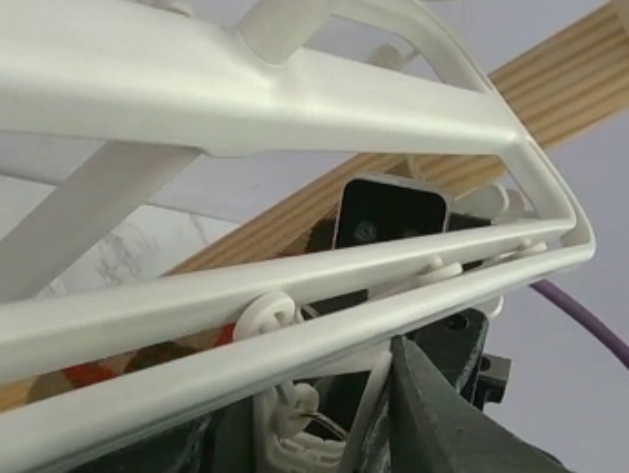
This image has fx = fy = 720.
[INFO] the spot at column 517, row 388–the spot at column 46, row 450 distance (mm): 943
[INFO] depth at the spot at column 46, row 450 (mm): 78
[INFO] line length the spot at column 339, row 284 to the spot at column 164, row 313 (mm): 41
[INFO] distance from the spot at column 328, row 326 to the spot at column 524, row 395 (mm): 893
[INFO] the spot at column 339, row 284 vs the spot at column 524, row 395 nearer: spot at column 339, row 284
[INFO] farthest of the spot at column 517, row 388 and the spot at column 328, row 326: spot at column 517, row 388
[INFO] depth to the spot at column 384, row 377 (mm): 140
